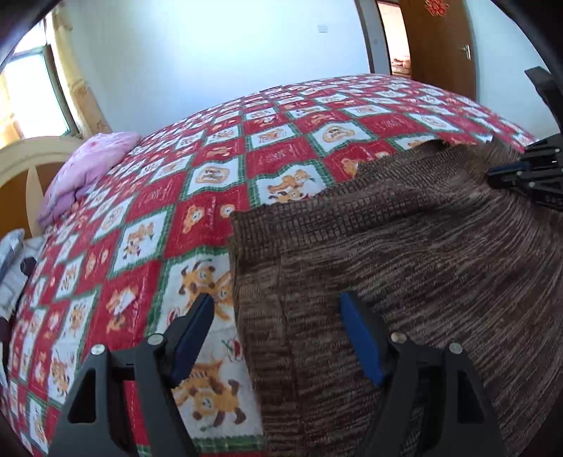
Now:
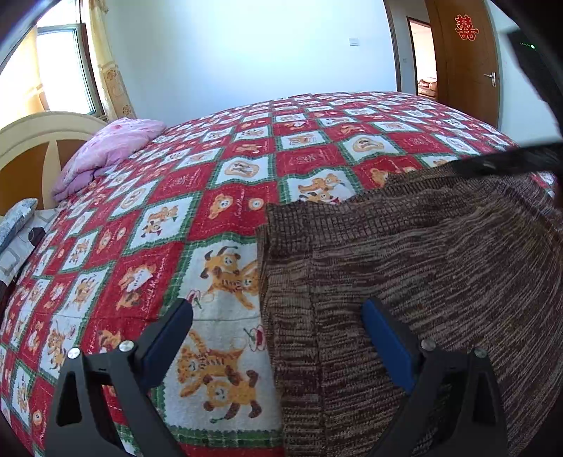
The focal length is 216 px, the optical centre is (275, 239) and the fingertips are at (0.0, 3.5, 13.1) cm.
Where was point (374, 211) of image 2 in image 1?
[343, 207]
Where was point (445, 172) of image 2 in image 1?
[421, 154]
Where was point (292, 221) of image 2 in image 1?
[259, 227]
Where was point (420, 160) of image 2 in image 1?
[394, 144]
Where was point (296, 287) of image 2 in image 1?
[267, 296]
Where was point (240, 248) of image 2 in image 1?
[214, 259]
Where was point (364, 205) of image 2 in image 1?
[333, 200]
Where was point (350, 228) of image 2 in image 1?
[318, 229]
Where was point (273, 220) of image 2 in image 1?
[239, 229]
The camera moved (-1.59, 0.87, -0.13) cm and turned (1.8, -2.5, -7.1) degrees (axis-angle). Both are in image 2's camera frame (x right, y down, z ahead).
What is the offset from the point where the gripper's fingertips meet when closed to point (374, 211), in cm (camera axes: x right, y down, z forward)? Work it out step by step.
Match in image 1: (343, 207)
Lens distortion: too large to triangulate
Depth ~ 15.3 cm
Right of the camera ~ 7.7 cm
Down from the camera ~ -2.1 cm
Offset = (right, down, depth) - fingertips = (7.7, -2.1, 15.3) - (0.0, 3.5, 13.1) = (7.7, -5.6, 2.2) cm
Is that point where the fingertips would close? no
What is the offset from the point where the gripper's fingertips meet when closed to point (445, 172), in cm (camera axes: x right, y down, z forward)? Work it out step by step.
Match in image 1: (421, 154)
Lens distortion: too large to triangulate
Depth ~ 17.6 cm
Right of the camera ~ 19.1 cm
Down from the camera ~ -7.5 cm
Offset = (right, down, depth) - fingertips = (19.1, -7.5, 17.6) - (0.0, 3.5, 13.1) = (19.1, -11.0, 4.5) cm
Is that point where the fingertips would close? no
